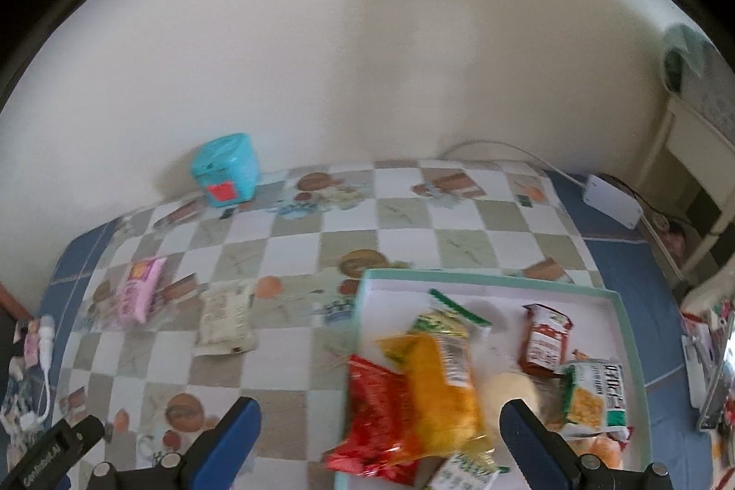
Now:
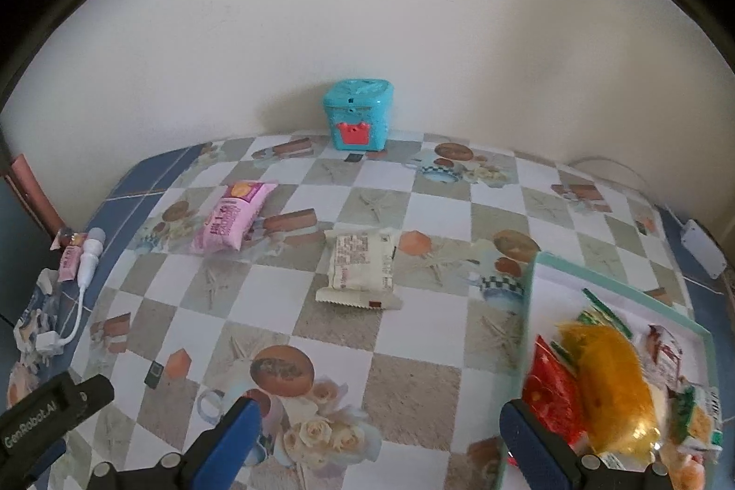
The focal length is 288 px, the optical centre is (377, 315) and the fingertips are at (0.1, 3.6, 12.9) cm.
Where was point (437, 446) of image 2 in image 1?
[296, 457]
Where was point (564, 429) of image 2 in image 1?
[386, 436]
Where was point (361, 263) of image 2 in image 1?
[221, 318]
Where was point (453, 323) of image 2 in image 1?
[299, 353]
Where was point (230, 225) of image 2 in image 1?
[134, 304]
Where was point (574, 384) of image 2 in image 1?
[402, 391]
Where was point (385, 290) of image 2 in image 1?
[240, 337]
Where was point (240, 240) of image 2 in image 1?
[144, 314]
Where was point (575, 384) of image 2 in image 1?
[402, 392]
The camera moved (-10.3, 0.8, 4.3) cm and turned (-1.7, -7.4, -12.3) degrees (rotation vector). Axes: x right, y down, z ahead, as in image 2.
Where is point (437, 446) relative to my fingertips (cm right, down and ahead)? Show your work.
In image 1: (296, 457)
Lens distortion: too large to triangulate
Depth by eye ≈ 17.8 cm
Right of the camera ≈ 4.1 cm
Down from the camera ≈ 8.9 cm
Offset = (right, down, depth) - fingertips = (4.1, 8.9, 17.8) - (0.1, 3.6, 12.9) = (4.0, 5.3, 4.9) cm
Is that point where the fingertips would close? no
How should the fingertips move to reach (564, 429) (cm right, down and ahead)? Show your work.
In image 1: (386, 436)
Lens distortion: too large to triangulate
Depth by eye ≈ 14.0 cm
Right of the camera ≈ 11.5 cm
Down from the camera ≈ 7.0 cm
Offset = (right, down, depth) - fingertips = (11.5, 7.0, 14.0) - (0.1, 3.6, 12.9) = (11.4, 3.4, 1.1) cm
Is that point where the fingertips would close? no
